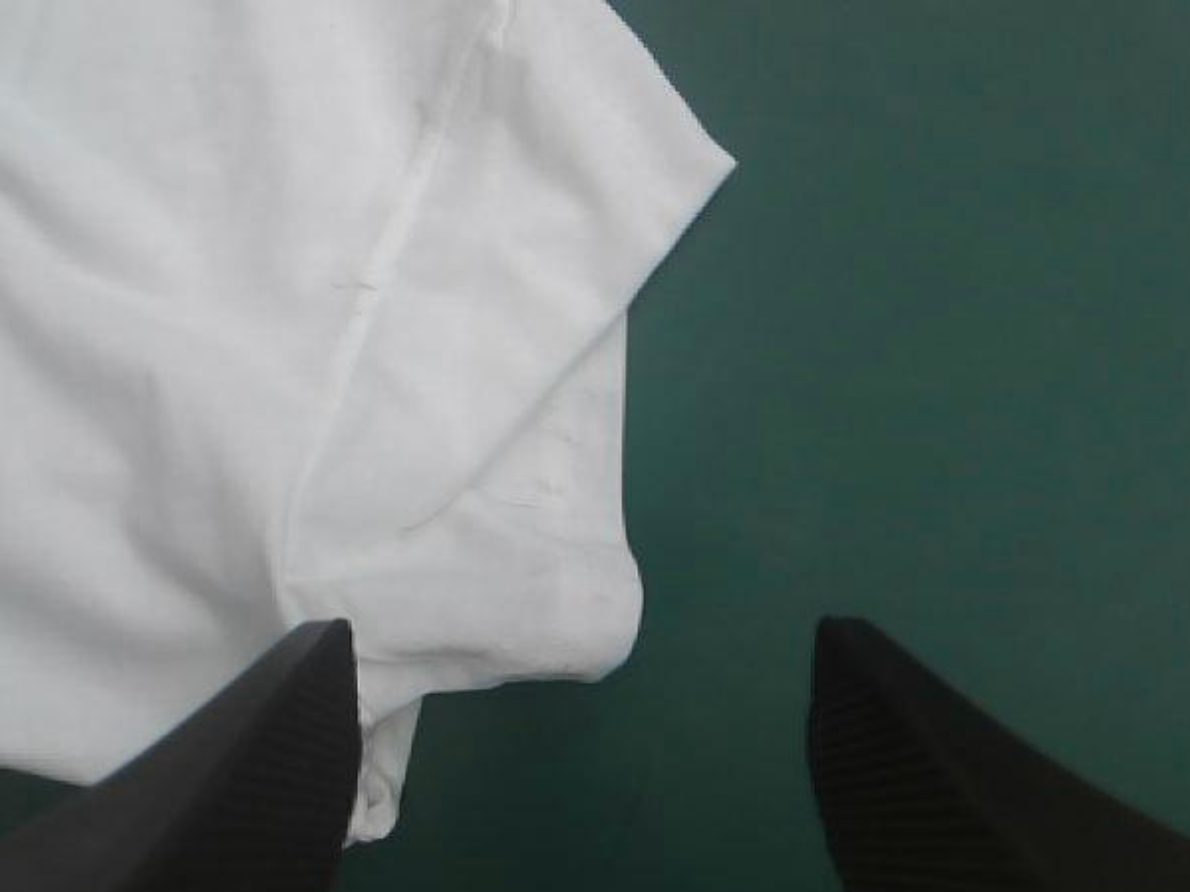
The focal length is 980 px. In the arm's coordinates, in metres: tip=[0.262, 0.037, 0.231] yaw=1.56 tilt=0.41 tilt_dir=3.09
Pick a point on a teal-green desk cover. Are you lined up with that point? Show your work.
Teal-green desk cover: pixel (918, 342)
Where the gripper would land: (558, 570)
Offset right in the picture ≈ 0.101 m
Offset up in the picture ≈ 0.067 m
Picture right, in the arm's axes = (cos(yaw), sin(yaw)) = (cos(1.56), sin(1.56)) = (0.011, 1.000)
Picture up, in the arm's axes = (-sin(yaw), cos(yaw)) = (-1.000, 0.011)
Move = offset right × picture right + offset up × picture up = 0.101 × (0.011, 1.000) + 0.067 × (-1.000, 0.011) = (-0.066, 0.102) m
Goal = tip + move = (0.262, 0.037) + (-0.066, 0.102) = (0.196, 0.139) m
Distance to move = √((-0.066)² + 0.102²) = 0.121 m
Lined up (within 0.02 m)? 0.121 ≥ 0.02, so no
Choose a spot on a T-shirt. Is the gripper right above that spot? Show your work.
T-shirt: pixel (287, 269)
Where the gripper would land: (558, 570)
Offset right in the picture ≈ -0.078 m
Offset up in the picture ≈ 0.083 m
Picture right, in the arm's axes = (cos(yaw), sin(yaw)) = (cos(1.56), sin(1.56)) = (0.011, 1.000)
Picture up, in the arm's axes = (-sin(yaw), cos(yaw)) = (-1.000, 0.011)
Move = offset right × picture right + offset up × picture up = -0.078 × (0.011, 1.000) + 0.083 × (-1.000, 0.011) = (-0.084, -0.077) m
Goal = tip + move = (0.262, 0.037) + (-0.084, -0.077) = (0.178, -0.040) m
Distance to move = √((-0.084)² + (-0.077)²) = 0.114 m
Lined up (within 0.02 m)? 0.114 ≥ 0.02, so no
